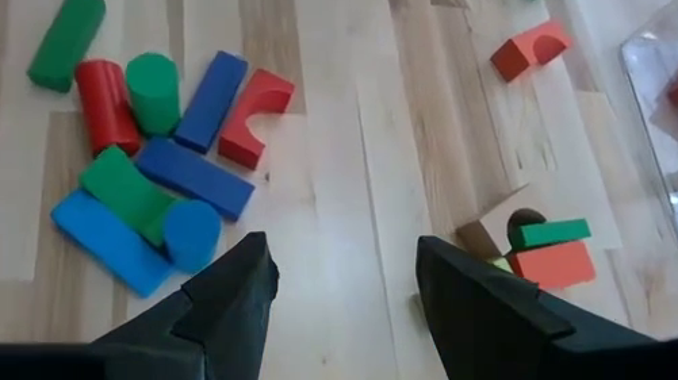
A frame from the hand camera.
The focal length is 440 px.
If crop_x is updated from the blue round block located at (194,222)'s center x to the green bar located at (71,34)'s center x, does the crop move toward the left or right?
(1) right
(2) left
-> 2
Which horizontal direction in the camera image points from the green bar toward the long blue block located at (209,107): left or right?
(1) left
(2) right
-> 2
